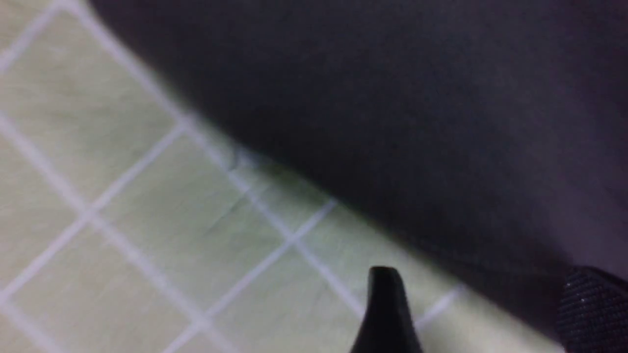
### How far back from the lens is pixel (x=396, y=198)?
14 cm

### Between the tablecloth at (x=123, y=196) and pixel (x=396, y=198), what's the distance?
9 cm

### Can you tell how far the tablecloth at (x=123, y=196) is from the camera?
14 cm

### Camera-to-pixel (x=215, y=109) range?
14 cm

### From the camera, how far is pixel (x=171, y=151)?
14 cm

